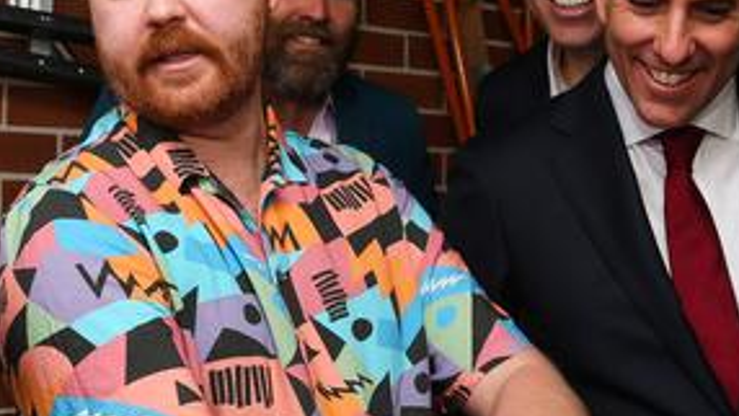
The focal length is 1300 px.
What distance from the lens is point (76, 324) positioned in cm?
116

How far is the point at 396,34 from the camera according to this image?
313cm

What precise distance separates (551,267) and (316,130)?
839mm

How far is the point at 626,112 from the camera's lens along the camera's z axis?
78.9 inches

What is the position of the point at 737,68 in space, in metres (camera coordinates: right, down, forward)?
(0.57, -0.22, 2.11)

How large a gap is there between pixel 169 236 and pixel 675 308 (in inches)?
32.4

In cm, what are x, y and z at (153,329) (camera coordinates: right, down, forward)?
(-19, 11, 116)

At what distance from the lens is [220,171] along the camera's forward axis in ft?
4.68

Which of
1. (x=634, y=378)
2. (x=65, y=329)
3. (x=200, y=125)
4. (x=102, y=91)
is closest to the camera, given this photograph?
(x=65, y=329)

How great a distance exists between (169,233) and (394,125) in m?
1.47

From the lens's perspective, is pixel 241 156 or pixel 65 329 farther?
pixel 241 156

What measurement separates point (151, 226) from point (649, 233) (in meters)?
0.84

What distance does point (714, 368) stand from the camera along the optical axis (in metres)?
1.84

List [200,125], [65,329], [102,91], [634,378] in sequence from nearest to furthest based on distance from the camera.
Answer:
[65,329] < [200,125] < [634,378] < [102,91]

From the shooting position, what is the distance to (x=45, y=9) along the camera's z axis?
2386mm

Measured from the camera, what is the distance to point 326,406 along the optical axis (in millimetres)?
1316

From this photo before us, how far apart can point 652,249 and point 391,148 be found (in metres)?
0.91

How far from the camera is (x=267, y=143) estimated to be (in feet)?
4.88

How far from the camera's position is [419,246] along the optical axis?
5.06 feet

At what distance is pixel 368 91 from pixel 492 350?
1.29 meters

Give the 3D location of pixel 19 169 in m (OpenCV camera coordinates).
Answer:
(-0.67, -0.07, 2.44)

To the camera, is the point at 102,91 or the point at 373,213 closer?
the point at 373,213

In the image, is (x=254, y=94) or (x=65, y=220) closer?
(x=65, y=220)
